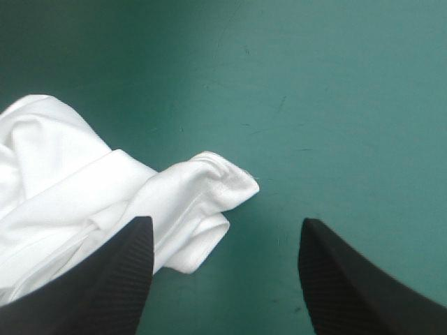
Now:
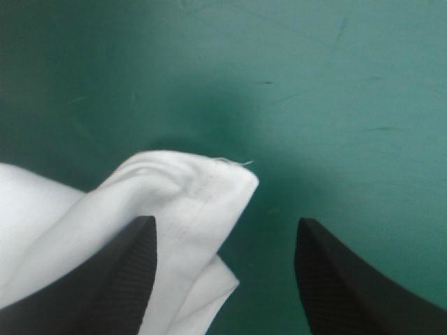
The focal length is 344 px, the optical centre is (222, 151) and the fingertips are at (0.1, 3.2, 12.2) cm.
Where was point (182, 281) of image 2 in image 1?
[201, 214]
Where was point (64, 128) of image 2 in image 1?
[146, 142]
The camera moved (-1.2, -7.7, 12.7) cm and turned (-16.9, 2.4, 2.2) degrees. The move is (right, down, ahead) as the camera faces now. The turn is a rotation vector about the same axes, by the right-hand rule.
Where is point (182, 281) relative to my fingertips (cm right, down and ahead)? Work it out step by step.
Same point in image 1: (201, 214)
Lens distortion: small
Without the rotation = (201, 214) rotated by (16.9, -2.4, -2.2) degrees = (187, 113)
Disparity in y = 113 - 281 = -168 px
Pixels from centre = 113 - 151 = -38 px
Depth = (focal length * move down - pixels from centre * move ahead) / disparity = (344 * (-7.7) - (-38) * 12.7) / (-168) = (-2648.8 - (-482.6)) / (-168) = -2166.2 / (-168) = 12.9 cm
Right of the camera = (x - centre x) * depth / focal length = (182 - 222) * 12.9 / 344 = -1.5 cm
Down from the camera = (y - centre y) * depth / focal length = (281 - 151) * 12.9 / 344 = 4.9 cm
Offset = (right, down, depth) - fingertips = (-1.5, 4.9, 12.9) - (0.1, 3.2, 12.2) = (-1.6, 1.7, 0.7) cm
Between the fingers? no
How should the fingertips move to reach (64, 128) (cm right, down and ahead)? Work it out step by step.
Same point in image 1: (146, 142)
Lens distortion: small
Without the rotation = (146, 142) rotated by (16.9, -2.4, -2.2) degrees = (124, 39)
Disparity in y = 39 - 128 = -89 px
Pixels from centre = 39 - 151 = -112 px
Depth = (focal length * move down - pixels from centre * move ahead) / disparity = (344 * (-7.7) - (-112) * 12.7) / (-89) = (-2648.8 - (-1422.4)) / (-89) = -1226.4 / (-89) = 13.8 cm
Right of the camera = (x - centre x) * depth / focal length = (64 - 222) * 13.8 / 344 = -6.3 cm
Down from the camera = (y - centre y) * depth / focal length = (128 - 151) * 13.8 / 344 = -0.9 cm
Offset = (right, down, depth) - fingertips = (-6.3, -0.9, 13.8) - (0.1, 3.2, 12.2) = (-6.4, -4.1, 1.6) cm
Between the fingers? no
